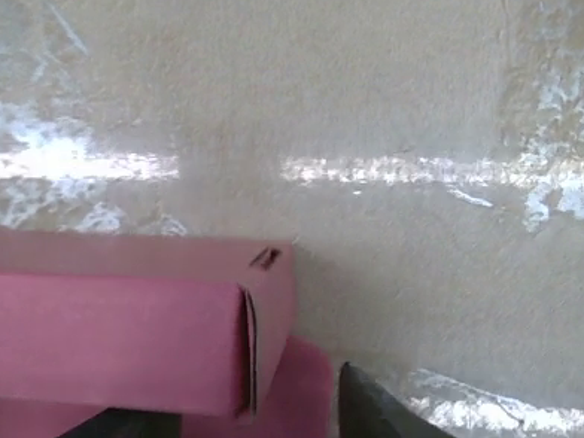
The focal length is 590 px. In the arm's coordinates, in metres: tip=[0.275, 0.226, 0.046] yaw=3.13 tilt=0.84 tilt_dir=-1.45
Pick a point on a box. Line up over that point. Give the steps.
Box: pixel (69, 318)
Where the gripper would land: (256, 379)
Gap right in the image: about -0.027 m
Gap up in the image: about 0.019 m
Image right, in the arm's axes = (cos(yaw), sin(yaw)) = (cos(3.13), sin(3.13)) = (-1.000, 0.012)
Image up, in the arm's axes = (-sin(yaw), cos(yaw)) = (-0.012, -1.000)
Move = gap right * image right + gap up * image up = -0.027 * (-1.000, 0.012) + 0.019 * (-0.012, -1.000) = (0.027, -0.019) m
Target = tip + move = (0.275, 0.226) + (0.027, -0.019) = (0.302, 0.207) m
Length of the move = sqrt(0.027^2 + (-0.019)^2) = 0.033 m
Already lined up (within 0.02 m)? 0.033 >= 0.02, so no
